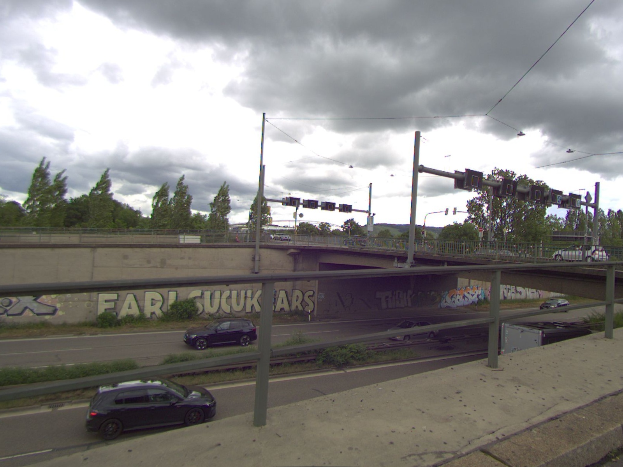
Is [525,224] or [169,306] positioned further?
[525,224]

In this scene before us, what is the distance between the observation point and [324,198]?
59605 millimetres

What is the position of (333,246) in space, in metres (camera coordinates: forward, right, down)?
(33.44, 1.96, 1.07)

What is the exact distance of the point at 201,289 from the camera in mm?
33312

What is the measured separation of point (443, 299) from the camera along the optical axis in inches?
1909

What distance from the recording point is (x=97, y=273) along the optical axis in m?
29.6

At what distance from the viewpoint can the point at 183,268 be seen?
32600 millimetres

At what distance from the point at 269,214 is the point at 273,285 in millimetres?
20136

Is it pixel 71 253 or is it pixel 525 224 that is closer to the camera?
pixel 71 253

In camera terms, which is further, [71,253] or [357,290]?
[357,290]

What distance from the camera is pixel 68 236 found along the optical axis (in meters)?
34.1

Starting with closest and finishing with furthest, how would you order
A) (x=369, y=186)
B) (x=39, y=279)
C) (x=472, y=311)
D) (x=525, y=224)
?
1. (x=39, y=279)
2. (x=472, y=311)
3. (x=369, y=186)
4. (x=525, y=224)

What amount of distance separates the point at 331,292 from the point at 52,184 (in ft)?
104

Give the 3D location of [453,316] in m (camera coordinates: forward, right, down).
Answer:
(40.23, 15.07, 8.40)

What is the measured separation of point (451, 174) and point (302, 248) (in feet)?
54.0

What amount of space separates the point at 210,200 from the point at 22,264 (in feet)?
72.2

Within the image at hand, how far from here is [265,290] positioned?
36.2m

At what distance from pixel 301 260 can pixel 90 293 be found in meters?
18.2

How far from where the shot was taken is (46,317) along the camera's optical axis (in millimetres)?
27659

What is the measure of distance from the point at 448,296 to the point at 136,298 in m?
36.6

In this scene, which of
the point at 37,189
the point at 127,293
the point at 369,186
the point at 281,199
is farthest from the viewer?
the point at 369,186

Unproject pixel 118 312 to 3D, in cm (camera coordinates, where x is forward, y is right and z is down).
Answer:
(3015, -1505, 595)

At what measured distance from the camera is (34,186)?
35.8m
